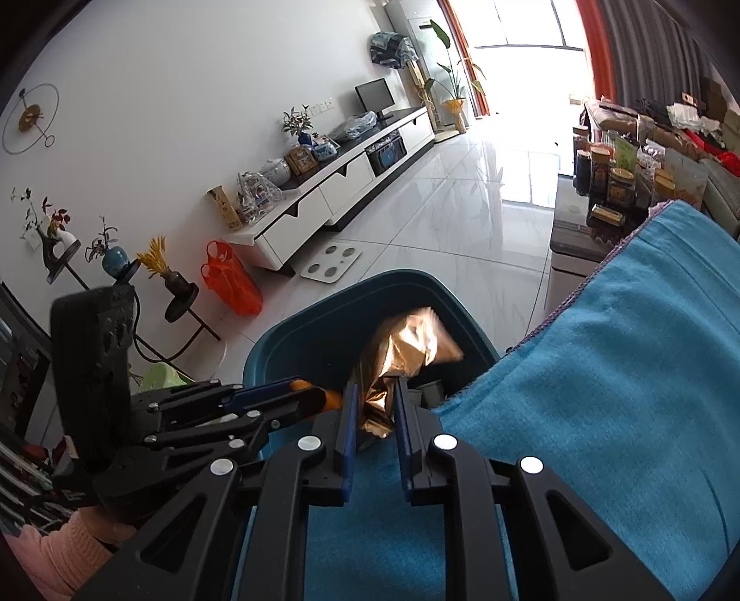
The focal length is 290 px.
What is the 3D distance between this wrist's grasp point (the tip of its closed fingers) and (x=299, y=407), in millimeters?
53

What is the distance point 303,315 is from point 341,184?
1.552 meters

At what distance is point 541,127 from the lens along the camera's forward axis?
199.8 cm

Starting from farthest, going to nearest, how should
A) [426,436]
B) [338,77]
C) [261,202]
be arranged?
[338,77] > [261,202] > [426,436]

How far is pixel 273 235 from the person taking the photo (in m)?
1.348

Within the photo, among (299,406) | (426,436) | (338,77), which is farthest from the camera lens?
(338,77)

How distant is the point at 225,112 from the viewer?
1.141m

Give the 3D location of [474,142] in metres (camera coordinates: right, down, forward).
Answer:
(0.923, -1.611, 2.081)

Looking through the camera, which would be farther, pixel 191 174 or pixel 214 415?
pixel 191 174

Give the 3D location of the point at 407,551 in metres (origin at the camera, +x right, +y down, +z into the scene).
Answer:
(0.014, 0.089, 0.082)

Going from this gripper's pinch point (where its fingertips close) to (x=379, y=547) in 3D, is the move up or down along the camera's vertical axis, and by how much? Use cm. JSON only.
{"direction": "down", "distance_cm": 5.4}

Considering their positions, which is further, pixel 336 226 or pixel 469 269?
pixel 336 226

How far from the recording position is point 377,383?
0.116m

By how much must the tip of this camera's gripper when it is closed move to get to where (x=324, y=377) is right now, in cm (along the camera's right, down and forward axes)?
(-5.2, 2.4, 16.4)

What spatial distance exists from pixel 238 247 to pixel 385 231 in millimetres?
814

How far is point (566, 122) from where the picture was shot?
76.81 inches

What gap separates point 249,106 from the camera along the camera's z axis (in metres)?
1.238

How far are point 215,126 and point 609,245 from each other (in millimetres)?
1845

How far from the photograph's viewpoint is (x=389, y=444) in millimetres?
121

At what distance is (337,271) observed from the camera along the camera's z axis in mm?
1410

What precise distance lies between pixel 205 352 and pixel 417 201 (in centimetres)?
154.4

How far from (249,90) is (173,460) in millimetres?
1954

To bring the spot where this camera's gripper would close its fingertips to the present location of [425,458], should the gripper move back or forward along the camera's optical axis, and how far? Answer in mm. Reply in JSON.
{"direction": "back", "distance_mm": 58}

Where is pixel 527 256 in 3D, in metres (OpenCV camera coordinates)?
(0.677, -0.279, 1.086)

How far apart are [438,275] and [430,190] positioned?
0.830m

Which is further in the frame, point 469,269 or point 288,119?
point 288,119

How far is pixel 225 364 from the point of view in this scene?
4.185 ft
